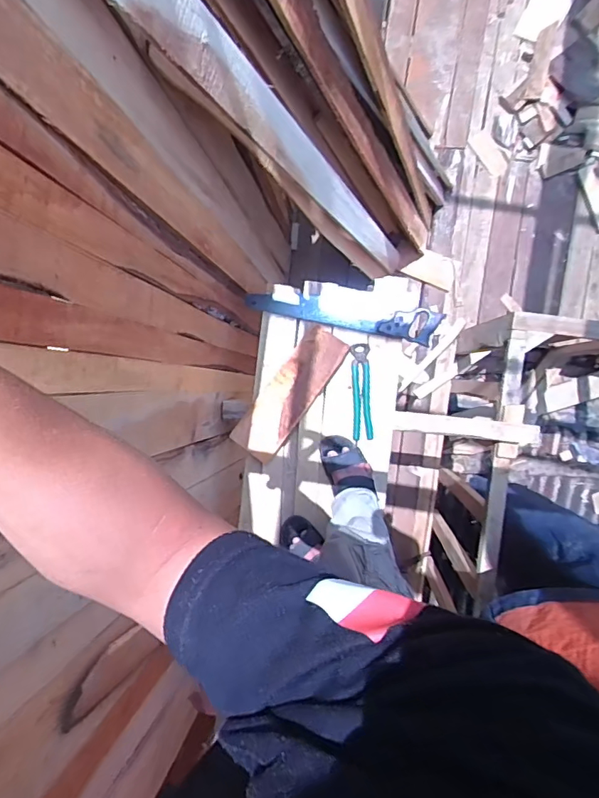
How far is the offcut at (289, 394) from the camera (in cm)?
129.8
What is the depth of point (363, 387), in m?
1.28
